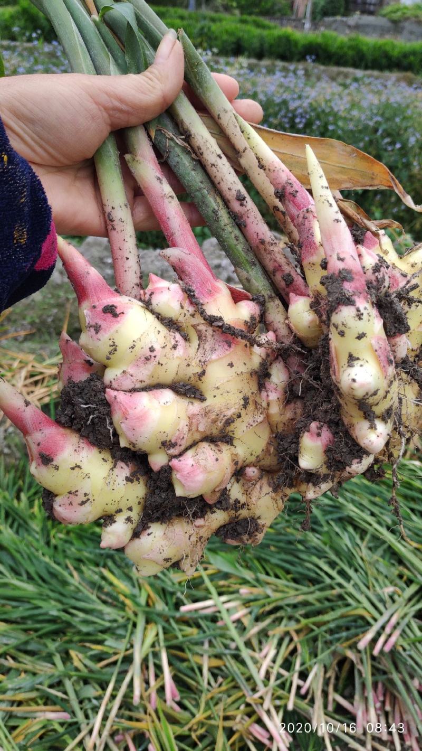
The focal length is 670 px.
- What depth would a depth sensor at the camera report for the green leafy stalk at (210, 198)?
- 0.343 m
